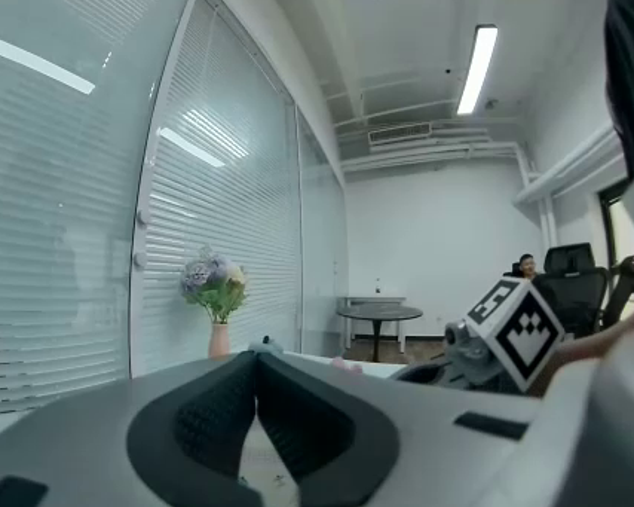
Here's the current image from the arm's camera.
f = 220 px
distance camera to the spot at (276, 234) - 44.1 in.
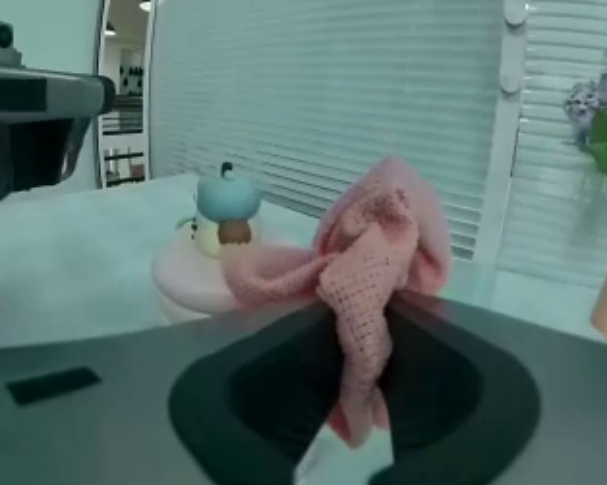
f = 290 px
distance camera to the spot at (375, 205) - 4.2 in.
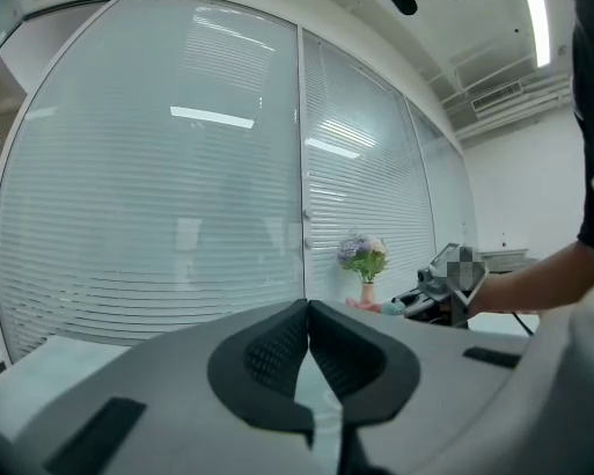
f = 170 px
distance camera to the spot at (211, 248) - 18.3 in.
